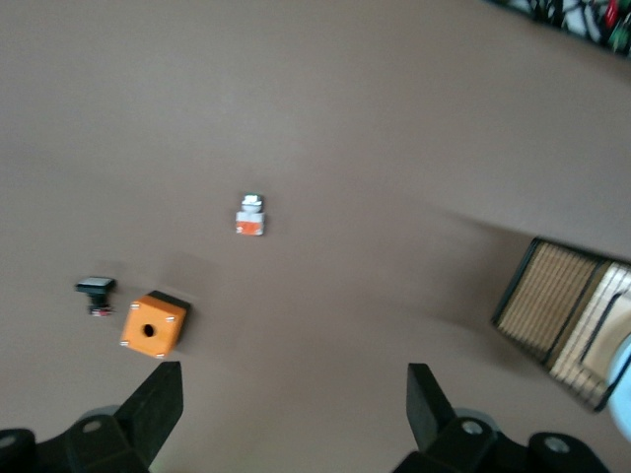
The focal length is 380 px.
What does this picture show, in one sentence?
A view past two black gripper fingers onto a plain greyish-brown surface with a few small parts, including an orange box with a dark hole, and a basket at the right.
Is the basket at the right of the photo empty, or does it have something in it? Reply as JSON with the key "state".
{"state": "has something in it"}
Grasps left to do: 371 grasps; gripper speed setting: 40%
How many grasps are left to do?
371 grasps
Depth of the orange-red block seen at (250, 215) from the viewer?
About 0.588 m.
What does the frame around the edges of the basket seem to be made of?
Dark metal wire
